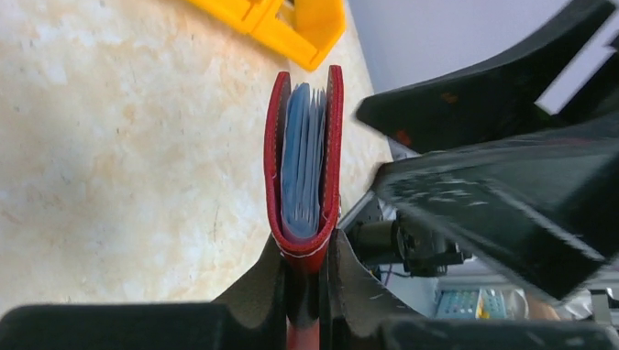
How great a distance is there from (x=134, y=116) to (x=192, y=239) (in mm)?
109

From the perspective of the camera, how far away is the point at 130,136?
300mm

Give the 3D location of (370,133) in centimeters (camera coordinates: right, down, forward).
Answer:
(10.7, -7.2, 69.4)

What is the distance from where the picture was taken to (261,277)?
0.099 metres

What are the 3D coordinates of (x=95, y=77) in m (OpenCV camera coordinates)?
(-0.153, -0.070, 0.284)

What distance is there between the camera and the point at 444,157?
13.1cm

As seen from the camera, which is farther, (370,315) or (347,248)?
(347,248)

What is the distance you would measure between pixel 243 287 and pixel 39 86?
0.781ft

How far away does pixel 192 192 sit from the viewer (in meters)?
0.341

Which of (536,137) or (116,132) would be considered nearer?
(536,137)

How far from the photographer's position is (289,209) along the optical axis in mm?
105

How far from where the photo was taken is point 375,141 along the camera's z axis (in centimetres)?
71.1

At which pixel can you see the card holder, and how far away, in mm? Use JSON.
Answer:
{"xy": [333, 149], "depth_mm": 111}

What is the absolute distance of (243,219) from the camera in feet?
1.276

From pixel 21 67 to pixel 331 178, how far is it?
23.9cm

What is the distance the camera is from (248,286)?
92 mm

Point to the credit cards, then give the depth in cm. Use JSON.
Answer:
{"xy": [301, 163], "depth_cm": 11.1}

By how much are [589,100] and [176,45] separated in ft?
1.025

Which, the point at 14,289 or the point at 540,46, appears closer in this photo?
the point at 540,46
